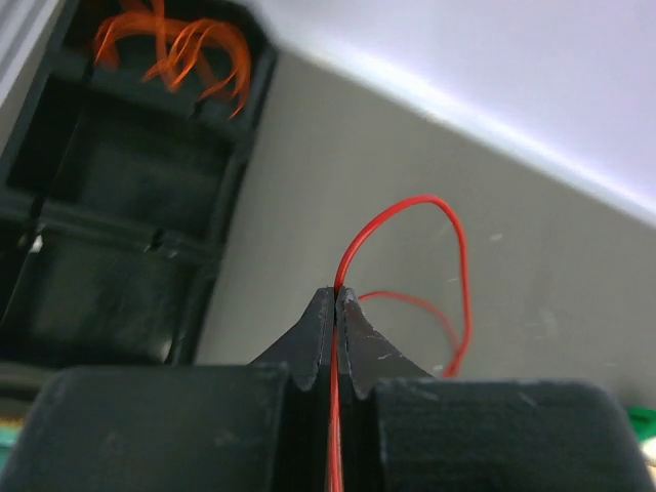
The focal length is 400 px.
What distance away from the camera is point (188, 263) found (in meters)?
0.399

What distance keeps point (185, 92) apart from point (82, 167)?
5.26 inches

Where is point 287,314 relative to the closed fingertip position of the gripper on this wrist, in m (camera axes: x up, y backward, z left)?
(-0.053, -0.279, 0.050)

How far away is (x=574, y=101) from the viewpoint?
468mm

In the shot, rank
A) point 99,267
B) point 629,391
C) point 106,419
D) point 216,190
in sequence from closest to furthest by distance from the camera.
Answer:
point 106,419 → point 99,267 → point 216,190 → point 629,391

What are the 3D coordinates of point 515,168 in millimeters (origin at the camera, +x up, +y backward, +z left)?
(108, -549, -251)

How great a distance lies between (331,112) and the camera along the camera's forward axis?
1.561ft

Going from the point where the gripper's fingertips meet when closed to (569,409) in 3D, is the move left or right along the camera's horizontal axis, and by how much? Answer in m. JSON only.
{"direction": "right", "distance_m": 0.018}

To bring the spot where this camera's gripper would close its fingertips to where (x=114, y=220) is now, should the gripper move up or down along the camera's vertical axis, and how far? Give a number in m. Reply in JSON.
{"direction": "up", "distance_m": 0.040}

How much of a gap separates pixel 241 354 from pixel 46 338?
175 mm

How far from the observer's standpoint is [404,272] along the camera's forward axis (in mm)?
476

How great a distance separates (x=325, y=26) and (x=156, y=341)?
0.398 meters

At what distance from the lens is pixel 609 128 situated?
0.492 m

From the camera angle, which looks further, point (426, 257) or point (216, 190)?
point (426, 257)

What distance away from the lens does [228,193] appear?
1.279 ft

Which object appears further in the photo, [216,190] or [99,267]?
[216,190]

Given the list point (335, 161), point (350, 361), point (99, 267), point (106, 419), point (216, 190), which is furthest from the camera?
point (335, 161)

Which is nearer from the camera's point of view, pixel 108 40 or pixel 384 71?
pixel 108 40

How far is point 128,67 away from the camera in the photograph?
0.411m

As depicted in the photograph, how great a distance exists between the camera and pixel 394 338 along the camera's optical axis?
46.2 centimetres

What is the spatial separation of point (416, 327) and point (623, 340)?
0.335 m

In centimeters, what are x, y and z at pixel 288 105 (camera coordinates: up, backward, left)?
(16.3, -46.1, 5.2)

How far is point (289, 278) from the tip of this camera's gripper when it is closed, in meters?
0.289

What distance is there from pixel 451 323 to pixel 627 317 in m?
0.299

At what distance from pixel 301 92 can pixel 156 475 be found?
1.581 feet

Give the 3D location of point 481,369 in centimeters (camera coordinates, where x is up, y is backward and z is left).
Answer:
(-15.1, -49.1, -18.2)

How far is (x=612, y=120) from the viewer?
478 mm
